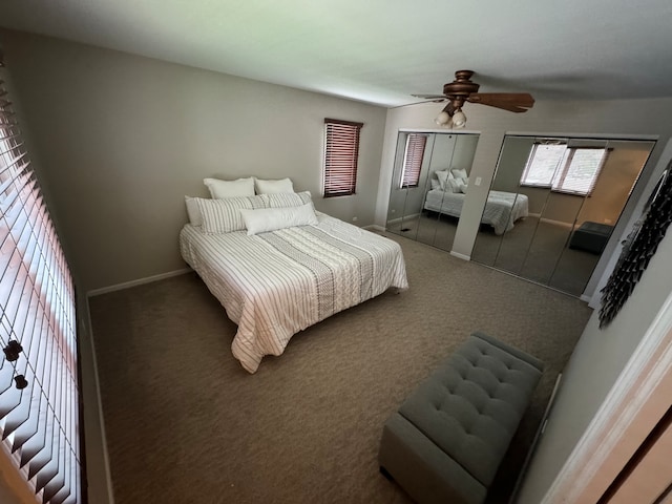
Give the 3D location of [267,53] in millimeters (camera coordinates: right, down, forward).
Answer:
(-541, -1565, 2021)

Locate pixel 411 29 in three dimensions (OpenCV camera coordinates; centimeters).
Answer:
(43, -126, 146)

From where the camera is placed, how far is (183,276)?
304 cm

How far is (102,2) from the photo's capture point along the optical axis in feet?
4.49

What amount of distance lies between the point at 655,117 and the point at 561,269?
68.0 inches

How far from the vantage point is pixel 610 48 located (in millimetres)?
1440

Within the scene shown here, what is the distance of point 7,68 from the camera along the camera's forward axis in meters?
1.84

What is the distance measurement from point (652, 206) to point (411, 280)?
2150 millimetres

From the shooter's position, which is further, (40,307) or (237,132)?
(237,132)

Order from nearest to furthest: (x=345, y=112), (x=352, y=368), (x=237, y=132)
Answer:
1. (x=352, y=368)
2. (x=237, y=132)
3. (x=345, y=112)

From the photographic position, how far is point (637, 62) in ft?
5.31

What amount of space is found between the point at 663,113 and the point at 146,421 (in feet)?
15.9

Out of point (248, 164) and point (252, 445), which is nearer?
point (252, 445)

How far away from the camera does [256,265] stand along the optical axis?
212cm

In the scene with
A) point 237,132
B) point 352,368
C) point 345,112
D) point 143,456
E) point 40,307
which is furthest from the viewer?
point 345,112

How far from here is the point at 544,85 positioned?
2.30 metres

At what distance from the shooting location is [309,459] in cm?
138

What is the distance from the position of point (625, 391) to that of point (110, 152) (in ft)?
11.2

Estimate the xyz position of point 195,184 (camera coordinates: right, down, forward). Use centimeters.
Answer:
(-159, -77, 292)

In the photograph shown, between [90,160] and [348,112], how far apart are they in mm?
3181

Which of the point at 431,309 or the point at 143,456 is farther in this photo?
the point at 431,309

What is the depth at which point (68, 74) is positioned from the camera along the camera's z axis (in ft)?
6.81

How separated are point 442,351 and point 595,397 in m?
1.65
